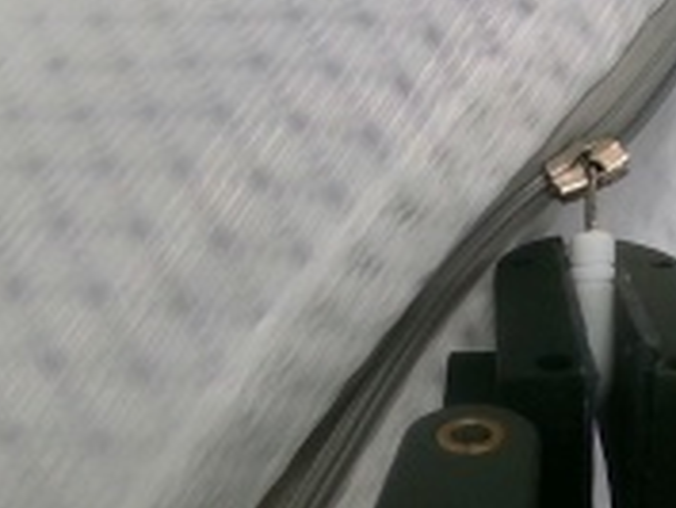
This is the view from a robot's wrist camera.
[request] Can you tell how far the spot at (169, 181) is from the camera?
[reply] 5.7 inches
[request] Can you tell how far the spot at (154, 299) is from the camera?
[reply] 5.3 inches
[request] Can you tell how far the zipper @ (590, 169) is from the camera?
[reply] 5.1 inches
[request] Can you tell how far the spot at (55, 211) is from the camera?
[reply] 5.6 inches
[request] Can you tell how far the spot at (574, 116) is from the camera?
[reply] 5.5 inches
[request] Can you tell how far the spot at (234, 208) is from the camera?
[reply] 5.6 inches
